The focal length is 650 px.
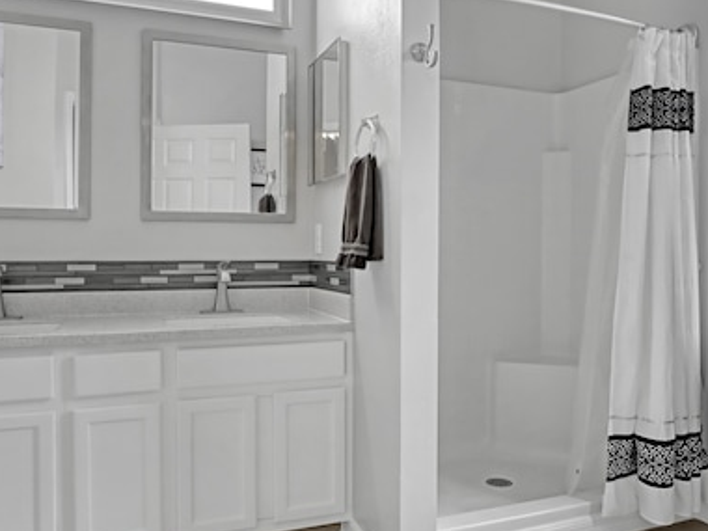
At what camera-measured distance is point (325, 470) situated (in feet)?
8.08

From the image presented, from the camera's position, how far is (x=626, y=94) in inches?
96.2

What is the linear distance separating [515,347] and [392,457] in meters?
1.44

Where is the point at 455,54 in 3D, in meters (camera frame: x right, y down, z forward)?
(0.52, -1.07, 3.23)

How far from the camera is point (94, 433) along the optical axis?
221 cm

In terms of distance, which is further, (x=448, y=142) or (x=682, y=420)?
(x=448, y=142)

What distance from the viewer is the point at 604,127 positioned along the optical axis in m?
2.58

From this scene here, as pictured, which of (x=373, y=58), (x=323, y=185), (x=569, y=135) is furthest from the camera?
(x=569, y=135)

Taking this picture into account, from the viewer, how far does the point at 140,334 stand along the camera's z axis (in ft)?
7.36

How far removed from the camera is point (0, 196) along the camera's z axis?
2.56m

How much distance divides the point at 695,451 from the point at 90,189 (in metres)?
2.57

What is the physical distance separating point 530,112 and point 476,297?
3.37ft

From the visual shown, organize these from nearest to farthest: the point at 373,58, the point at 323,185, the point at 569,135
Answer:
the point at 373,58
the point at 323,185
the point at 569,135

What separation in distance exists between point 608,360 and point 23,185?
2.37 m

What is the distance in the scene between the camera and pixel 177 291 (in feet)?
9.22

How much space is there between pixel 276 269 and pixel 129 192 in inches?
27.3

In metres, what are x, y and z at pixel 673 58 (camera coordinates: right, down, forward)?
(1.22, -0.79, 2.39)

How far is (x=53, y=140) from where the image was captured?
103 inches

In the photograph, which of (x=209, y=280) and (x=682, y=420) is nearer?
(x=682, y=420)

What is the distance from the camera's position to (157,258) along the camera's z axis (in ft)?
9.11

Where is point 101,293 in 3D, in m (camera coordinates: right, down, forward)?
(-1.02, 0.11, 2.71)

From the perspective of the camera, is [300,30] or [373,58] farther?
[300,30]

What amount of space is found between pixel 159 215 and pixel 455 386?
1.63 metres
